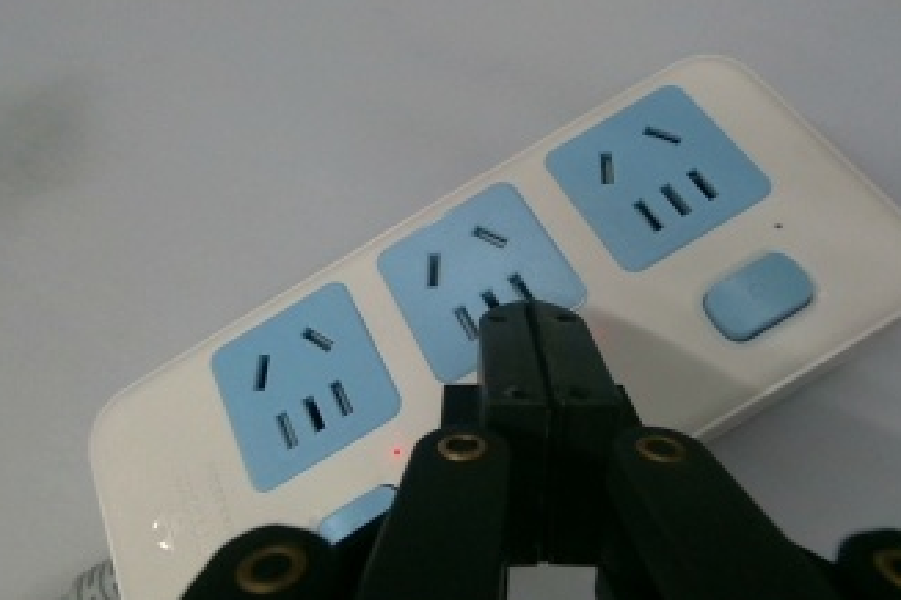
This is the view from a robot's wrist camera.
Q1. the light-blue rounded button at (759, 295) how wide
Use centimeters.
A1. 1.2 centimetres

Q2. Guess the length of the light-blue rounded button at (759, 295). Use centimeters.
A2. 1.9 centimetres

